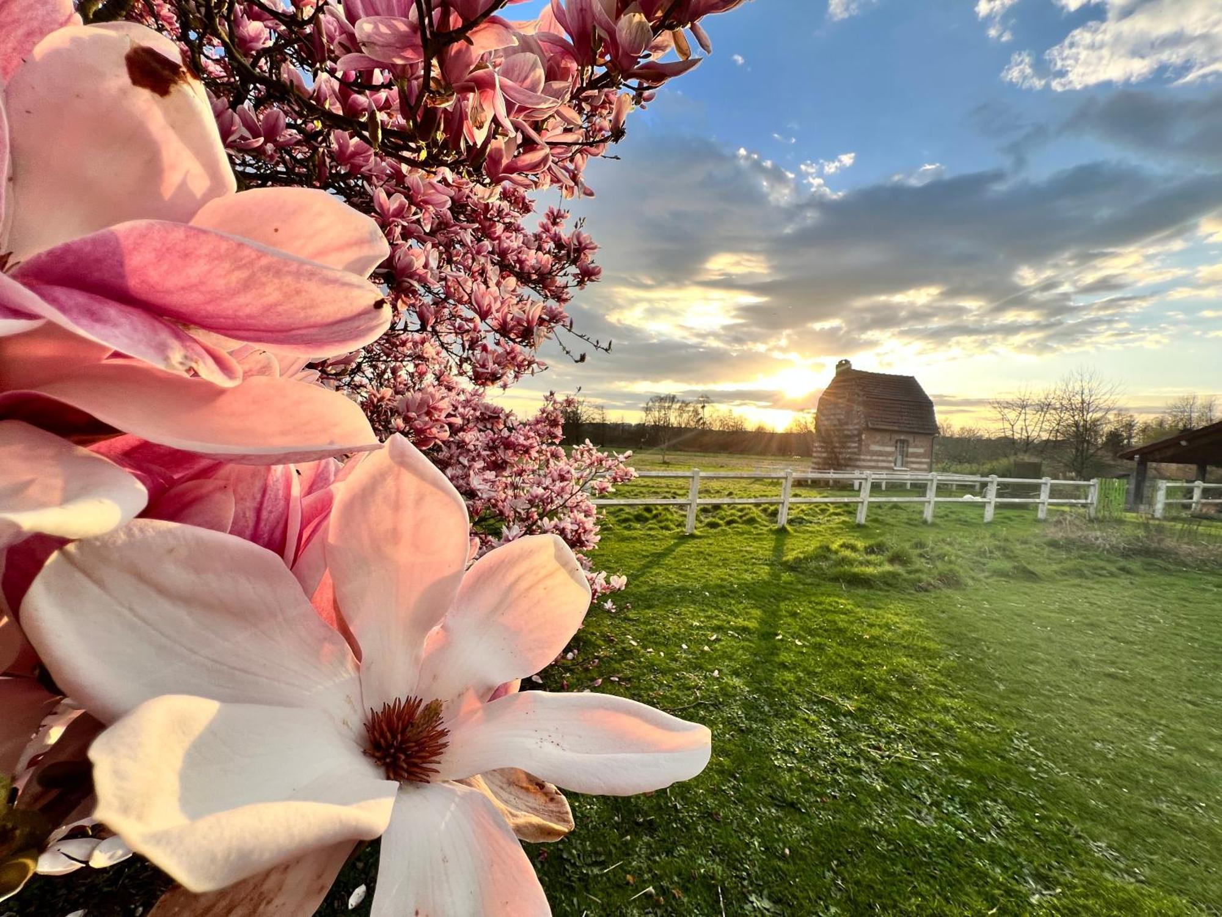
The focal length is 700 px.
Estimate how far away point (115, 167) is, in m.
0.164
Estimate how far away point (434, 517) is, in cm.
16.6
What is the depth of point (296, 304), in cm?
16.2
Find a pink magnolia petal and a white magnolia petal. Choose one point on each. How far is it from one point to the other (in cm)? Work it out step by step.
Pink magnolia petal: at (219, 286), depth ~ 16.2 cm
White magnolia petal: at (182, 625), depth ~ 16.3 cm
Offset in the image plane ~ 7.9 cm
Depth offset = 16.3 - 16.2 = 0.1 cm
Straight-line distance = sqrt(offset in the image plane**2 + depth offset**2) = sqrt(7.9**2 + 0.1**2) = 7.9 cm
